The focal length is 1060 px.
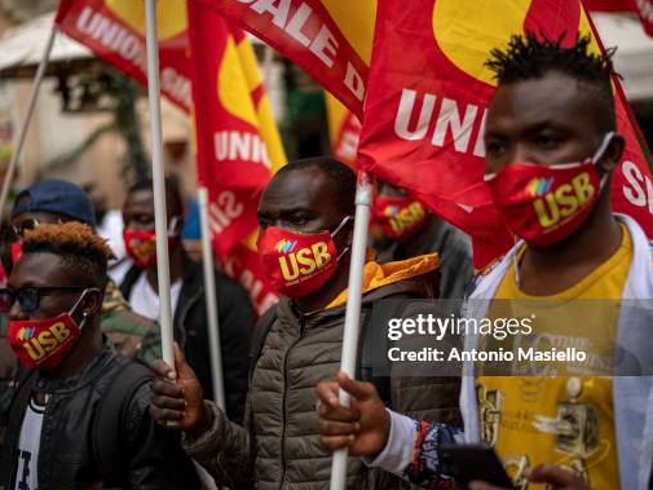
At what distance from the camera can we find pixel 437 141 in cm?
330

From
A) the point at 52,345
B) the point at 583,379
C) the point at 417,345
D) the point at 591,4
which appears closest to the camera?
the point at 583,379

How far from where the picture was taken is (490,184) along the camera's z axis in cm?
250

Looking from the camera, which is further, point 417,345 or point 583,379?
point 417,345

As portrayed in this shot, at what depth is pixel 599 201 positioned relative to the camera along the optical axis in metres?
2.46

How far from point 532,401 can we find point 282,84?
12496 mm

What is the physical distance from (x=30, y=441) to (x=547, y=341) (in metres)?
1.92

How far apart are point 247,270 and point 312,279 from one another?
119 inches

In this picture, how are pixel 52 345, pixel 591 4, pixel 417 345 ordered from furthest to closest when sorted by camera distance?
1. pixel 591 4
2. pixel 52 345
3. pixel 417 345

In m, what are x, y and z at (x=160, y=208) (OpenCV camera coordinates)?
(-0.53, -0.12, 3.37)

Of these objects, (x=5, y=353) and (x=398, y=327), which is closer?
(x=398, y=327)

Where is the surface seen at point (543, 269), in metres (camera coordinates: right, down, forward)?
(0.51, 0.06, 2.52)

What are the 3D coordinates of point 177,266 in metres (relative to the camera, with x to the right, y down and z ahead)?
(-0.85, 0.13, 6.03)

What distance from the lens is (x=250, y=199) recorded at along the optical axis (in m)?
6.15

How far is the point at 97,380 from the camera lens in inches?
141

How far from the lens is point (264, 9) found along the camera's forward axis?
368 centimetres

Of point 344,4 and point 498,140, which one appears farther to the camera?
point 344,4

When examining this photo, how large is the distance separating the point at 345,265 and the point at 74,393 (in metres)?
1.01

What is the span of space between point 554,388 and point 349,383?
0.47 metres

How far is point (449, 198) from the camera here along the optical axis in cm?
330

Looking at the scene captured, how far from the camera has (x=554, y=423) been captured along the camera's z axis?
2.38 meters

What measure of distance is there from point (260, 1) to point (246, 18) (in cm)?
8

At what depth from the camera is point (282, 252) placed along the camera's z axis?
11.6 ft
